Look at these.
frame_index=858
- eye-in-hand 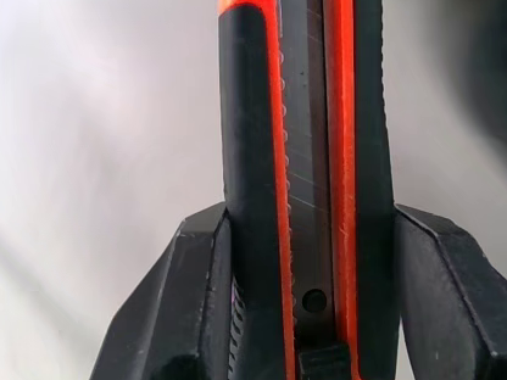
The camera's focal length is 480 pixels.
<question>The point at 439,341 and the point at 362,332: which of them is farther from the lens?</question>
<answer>The point at 362,332.</answer>
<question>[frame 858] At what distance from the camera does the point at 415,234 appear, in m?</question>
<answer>Approx. 0.083 meters.</answer>
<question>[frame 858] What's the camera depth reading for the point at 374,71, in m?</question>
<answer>Approx. 0.092 meters.</answer>
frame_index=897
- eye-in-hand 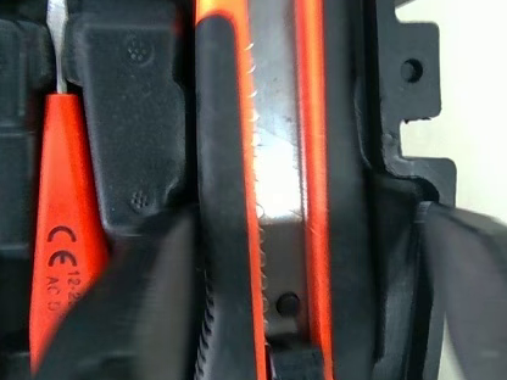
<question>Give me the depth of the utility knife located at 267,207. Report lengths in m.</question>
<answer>Approx. 0.098 meters.</answer>
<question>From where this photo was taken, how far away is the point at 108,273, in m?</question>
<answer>Approx. 0.083 meters.</answer>
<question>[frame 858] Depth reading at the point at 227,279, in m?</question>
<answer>Approx. 0.084 meters.</answer>
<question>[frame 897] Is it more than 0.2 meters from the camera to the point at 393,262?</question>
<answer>No.</answer>
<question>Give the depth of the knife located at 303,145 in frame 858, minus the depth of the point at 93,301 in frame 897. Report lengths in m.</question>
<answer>0.020 meters.</answer>
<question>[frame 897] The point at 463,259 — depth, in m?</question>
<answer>Approx. 0.089 meters.</answer>
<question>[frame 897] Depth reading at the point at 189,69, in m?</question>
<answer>Approx. 0.098 meters.</answer>
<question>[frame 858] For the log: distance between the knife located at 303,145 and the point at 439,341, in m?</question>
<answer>Approx. 0.045 meters.</answer>
